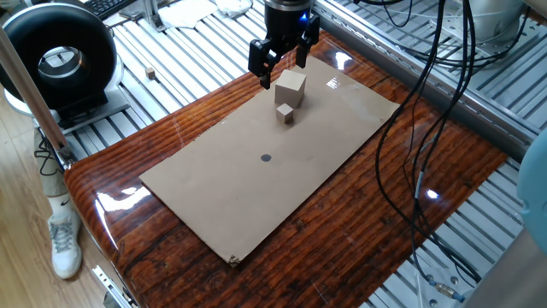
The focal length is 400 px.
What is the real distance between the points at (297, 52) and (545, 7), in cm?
44.6
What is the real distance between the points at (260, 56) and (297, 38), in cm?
7.8
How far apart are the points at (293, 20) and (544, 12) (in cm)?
34.2
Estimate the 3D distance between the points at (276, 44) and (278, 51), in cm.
1.4
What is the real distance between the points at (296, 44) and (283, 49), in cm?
3.9
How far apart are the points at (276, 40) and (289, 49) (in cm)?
4.5
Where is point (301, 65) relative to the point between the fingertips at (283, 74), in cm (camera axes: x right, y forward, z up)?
3.5, 1.3, 2.1
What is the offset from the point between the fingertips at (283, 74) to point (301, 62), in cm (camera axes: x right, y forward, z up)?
3.4, 0.9, 2.5
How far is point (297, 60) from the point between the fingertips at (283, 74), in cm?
4.3
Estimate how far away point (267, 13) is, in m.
0.623
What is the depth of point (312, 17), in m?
0.689
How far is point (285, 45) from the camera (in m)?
0.661
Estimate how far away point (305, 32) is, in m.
0.726
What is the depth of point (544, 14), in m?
0.361
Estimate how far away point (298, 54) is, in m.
0.747
